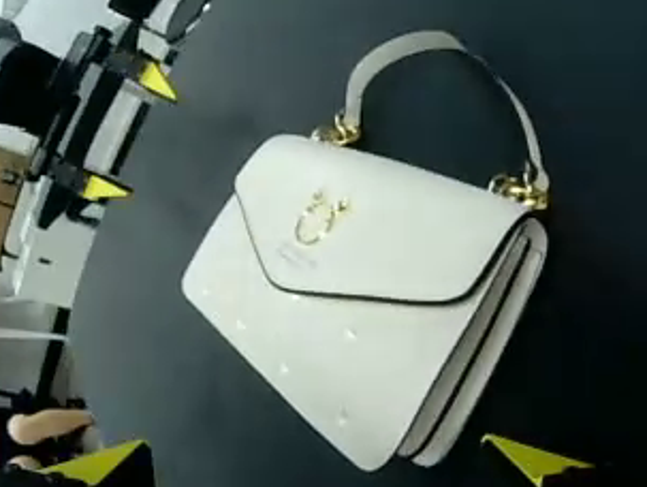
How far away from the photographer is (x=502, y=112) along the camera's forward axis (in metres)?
0.246

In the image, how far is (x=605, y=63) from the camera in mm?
207

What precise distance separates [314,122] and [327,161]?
0.409 ft

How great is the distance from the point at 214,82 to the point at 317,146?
328 millimetres

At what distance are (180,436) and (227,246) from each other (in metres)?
0.194

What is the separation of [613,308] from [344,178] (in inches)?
5.89

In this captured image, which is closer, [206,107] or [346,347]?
[346,347]

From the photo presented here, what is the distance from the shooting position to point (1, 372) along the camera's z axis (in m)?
2.502

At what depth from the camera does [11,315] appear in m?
2.425

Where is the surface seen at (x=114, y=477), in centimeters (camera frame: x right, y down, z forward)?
(-4.4, 4.8, 7.8)

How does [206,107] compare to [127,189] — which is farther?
[206,107]

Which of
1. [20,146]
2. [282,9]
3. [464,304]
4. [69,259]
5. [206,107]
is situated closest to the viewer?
[464,304]

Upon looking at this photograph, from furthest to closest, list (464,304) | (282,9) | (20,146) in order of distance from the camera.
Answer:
(20,146), (282,9), (464,304)

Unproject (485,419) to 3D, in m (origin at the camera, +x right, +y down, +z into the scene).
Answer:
(0.081, 0.085, 0.200)

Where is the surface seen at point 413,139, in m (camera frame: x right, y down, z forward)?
(0.059, -0.068, 0.287)

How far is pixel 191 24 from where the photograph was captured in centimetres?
136.9

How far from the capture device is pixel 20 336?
7.877ft

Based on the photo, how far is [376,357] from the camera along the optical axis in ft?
0.611

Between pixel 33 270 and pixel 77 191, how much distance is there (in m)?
2.037

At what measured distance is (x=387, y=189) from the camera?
8.48 inches

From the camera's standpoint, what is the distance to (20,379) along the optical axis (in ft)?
8.572

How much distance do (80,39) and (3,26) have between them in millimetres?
85

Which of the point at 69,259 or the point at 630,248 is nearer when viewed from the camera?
the point at 630,248
